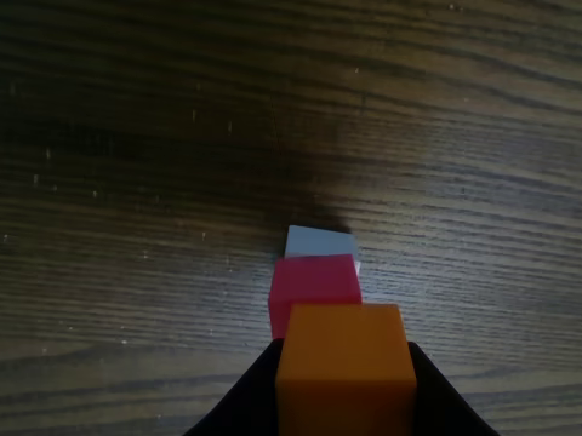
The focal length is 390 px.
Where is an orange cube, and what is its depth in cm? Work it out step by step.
Position in the image: (346, 374)
Edges: (278, 369), (412, 369)
Size in the image = 412 - 278 = 134 px
Physical size: about 2.5 cm
Depth = focal length * physical size / size in the image = 390 * 2.5 / 134 = 7.3 cm
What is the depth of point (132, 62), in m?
0.133
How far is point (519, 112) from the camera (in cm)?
14.8
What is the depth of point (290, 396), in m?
0.072
